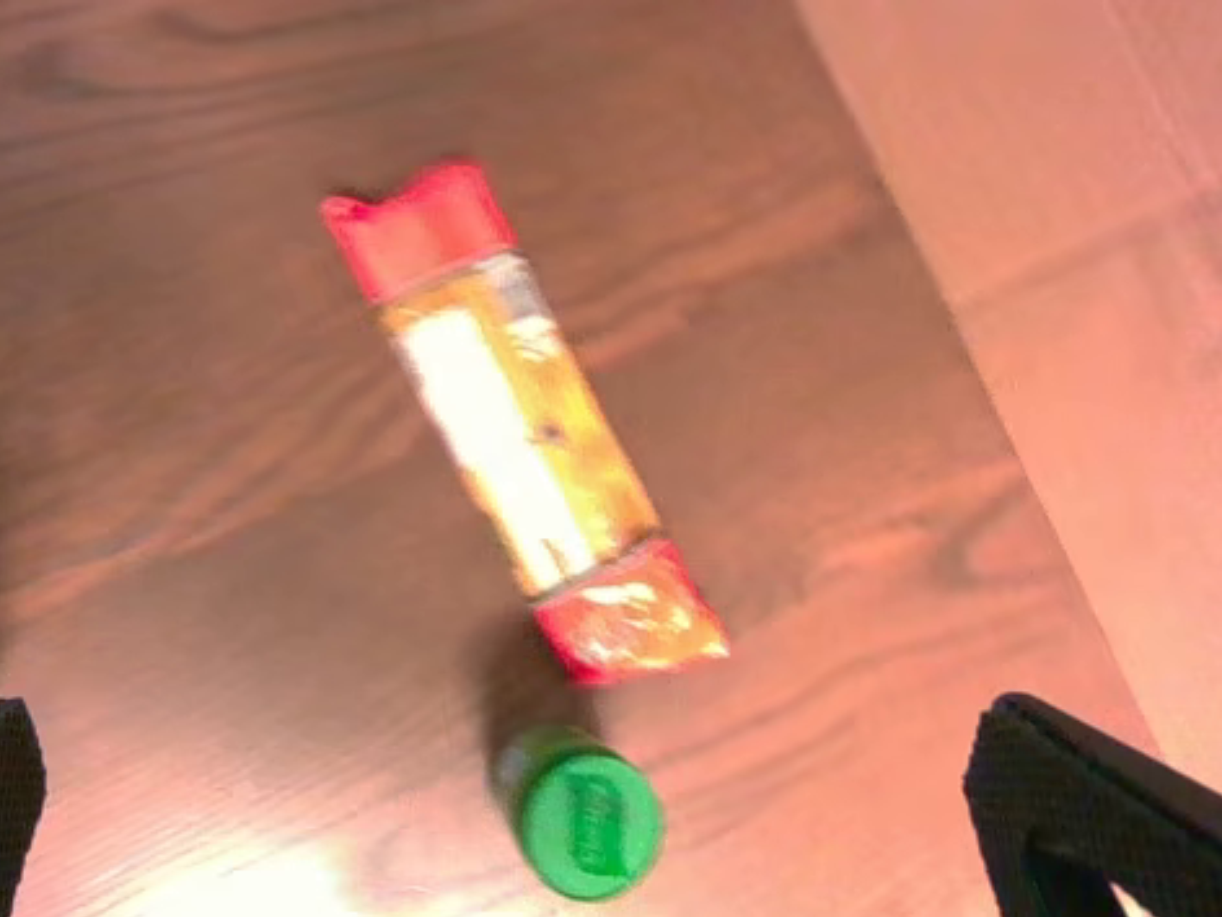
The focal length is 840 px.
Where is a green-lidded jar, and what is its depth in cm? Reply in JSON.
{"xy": [578, 799], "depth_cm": 38.7}
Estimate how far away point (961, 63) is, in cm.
47.6
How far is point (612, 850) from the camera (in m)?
0.386
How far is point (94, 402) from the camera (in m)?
0.445
